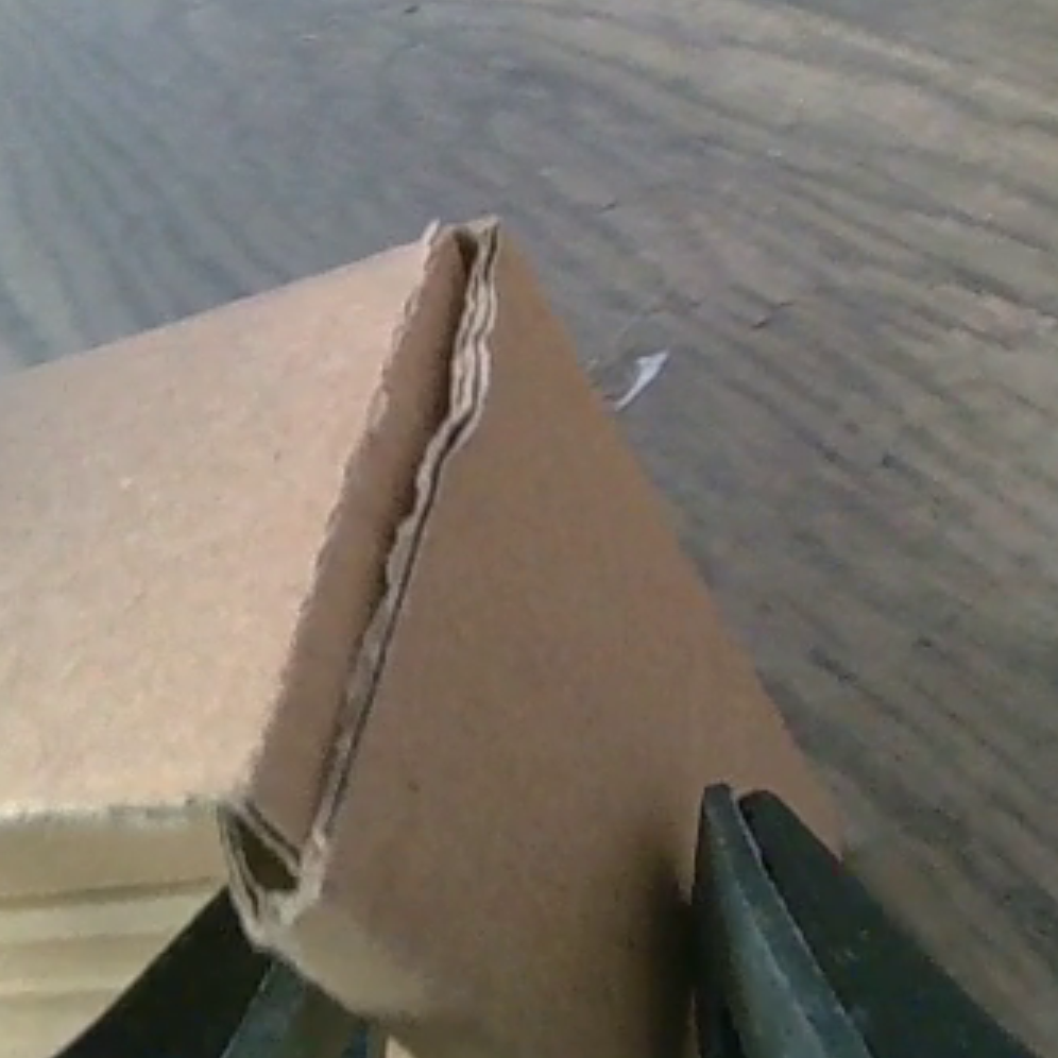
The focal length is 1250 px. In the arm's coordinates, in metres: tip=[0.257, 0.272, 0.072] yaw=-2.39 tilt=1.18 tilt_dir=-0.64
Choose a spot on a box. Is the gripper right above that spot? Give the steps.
Box: pixel (527, 705)
Going straight down, the gripper lands at: (540, 866)
Error right in the image ≈ 0.008 m
Error up in the image ≈ 0.004 m
Image right, in the arm's axes = (cos(yaw), sin(yaw)) = (cos(-2.39), sin(-2.39)) = (-0.731, -0.683)
Image up, in the arm's axes = (-sin(yaw), cos(yaw)) = (0.683, -0.731)
Move = error right × image right + error up × image up = 0.008 × (-0.731, -0.683) + 0.004 × (0.683, -0.731) = (-0.003, -0.008) m
Goal = tip + move = (0.257, 0.272) + (-0.003, -0.008) = (0.254, 0.264) m
Distance to move = √((-0.003)² + (-0.008)²) = 0.009 m
Lined up (within 0.02 m)? 0.009 < 0.02, so yes
